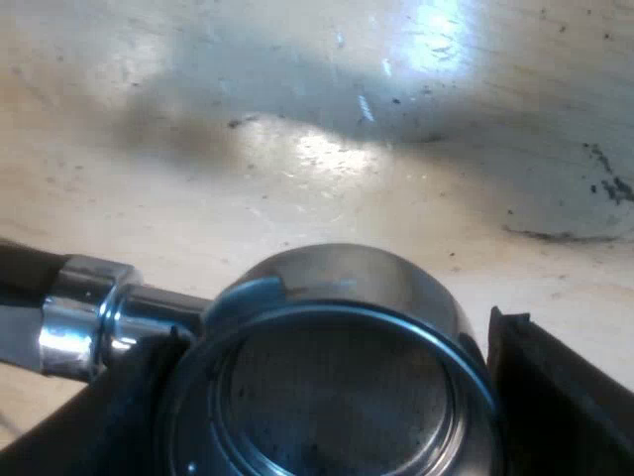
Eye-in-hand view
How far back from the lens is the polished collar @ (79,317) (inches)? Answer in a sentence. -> The camera is separated from the polished collar @ (79,317) by 4.7 inches.
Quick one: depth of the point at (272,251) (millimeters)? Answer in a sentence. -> The z-distance from the camera to the point at (272,251) is 238 millimeters.
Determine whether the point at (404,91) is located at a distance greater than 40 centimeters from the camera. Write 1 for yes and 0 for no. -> 0
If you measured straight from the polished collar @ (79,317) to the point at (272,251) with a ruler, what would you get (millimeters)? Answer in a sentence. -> The straight-line distance between the polished collar @ (79,317) and the point at (272,251) is 123 millimeters.
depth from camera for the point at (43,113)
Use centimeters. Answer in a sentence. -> The point at (43,113) has a depth from the camera of 24.5 centimeters.
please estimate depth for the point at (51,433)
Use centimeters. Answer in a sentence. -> From the viewpoint of this photo, the point at (51,433) is 7.5 centimeters away.
